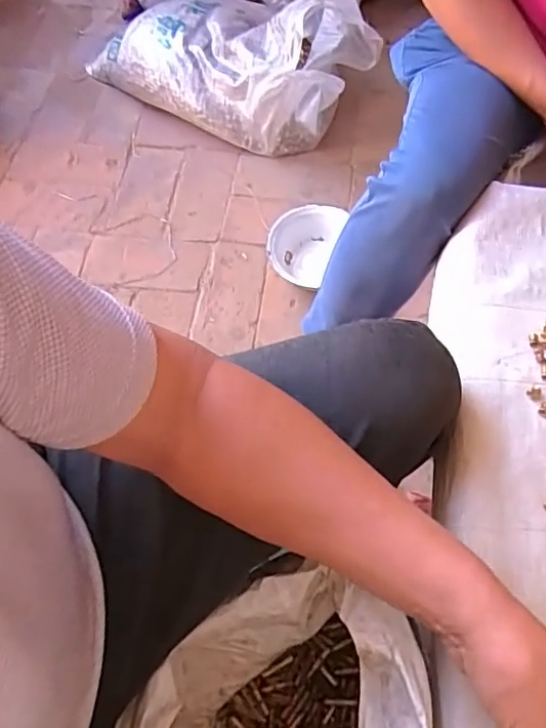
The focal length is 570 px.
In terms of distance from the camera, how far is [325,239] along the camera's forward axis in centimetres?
105.0

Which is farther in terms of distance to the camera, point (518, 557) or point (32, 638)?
point (518, 557)

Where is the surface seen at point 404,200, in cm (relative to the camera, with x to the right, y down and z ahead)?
(13.4, -16.7, 56.3)

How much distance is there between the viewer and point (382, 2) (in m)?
1.35

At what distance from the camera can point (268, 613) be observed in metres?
0.49

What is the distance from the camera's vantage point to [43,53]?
1.28 m

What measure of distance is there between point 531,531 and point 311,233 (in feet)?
2.33

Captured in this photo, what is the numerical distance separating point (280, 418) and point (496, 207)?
366 millimetres

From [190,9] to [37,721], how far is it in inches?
46.04

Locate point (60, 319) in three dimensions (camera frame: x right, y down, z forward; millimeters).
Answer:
(-104, -23, 293)

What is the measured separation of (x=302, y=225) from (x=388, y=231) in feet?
1.54

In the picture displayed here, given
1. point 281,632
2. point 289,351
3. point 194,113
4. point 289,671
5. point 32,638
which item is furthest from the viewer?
point 194,113

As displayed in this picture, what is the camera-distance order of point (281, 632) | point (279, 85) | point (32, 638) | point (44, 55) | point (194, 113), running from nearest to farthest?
point (32, 638)
point (281, 632)
point (279, 85)
point (194, 113)
point (44, 55)

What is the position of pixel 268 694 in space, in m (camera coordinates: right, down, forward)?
(-0.002, 0.392, 0.727)

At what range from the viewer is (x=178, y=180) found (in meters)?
1.14

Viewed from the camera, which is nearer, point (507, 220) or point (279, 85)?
point (507, 220)

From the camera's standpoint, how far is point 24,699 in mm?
348

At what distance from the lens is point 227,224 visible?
109.3cm

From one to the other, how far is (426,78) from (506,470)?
461 millimetres

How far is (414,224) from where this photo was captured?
1.890ft

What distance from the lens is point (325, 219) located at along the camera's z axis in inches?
40.55

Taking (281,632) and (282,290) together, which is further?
(282,290)

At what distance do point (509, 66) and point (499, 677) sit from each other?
0.58m
